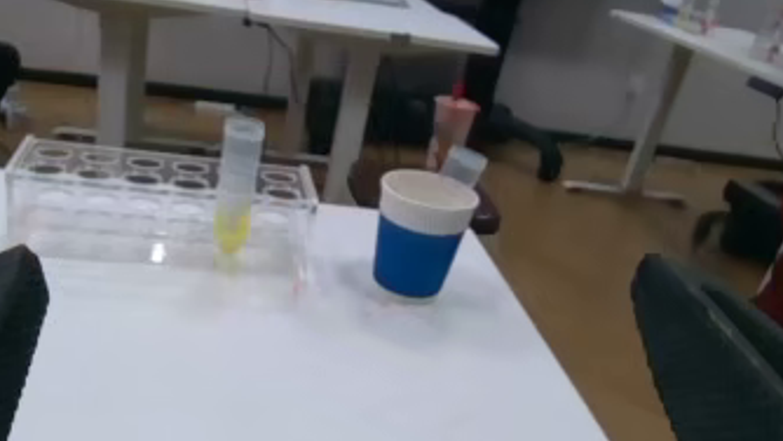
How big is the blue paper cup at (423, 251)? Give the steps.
True span ~ 10.0 cm
Edges: (418, 299), (432, 175)
Span in pixels = sqrt((432 - 418)**2 + (299 - 175)**2) = 125 px
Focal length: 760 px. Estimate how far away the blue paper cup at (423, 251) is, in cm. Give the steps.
Depth = focal length * true span / span in pixels = 760 * 10.0 / 125 = 60.8 cm
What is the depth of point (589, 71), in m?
3.511
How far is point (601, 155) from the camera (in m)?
3.616
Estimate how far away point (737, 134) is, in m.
3.754
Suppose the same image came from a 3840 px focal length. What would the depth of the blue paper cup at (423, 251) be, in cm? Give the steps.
Depth = focal length * true span / span in pixels = 3840 * 10.0 / 125 = 307.2 cm
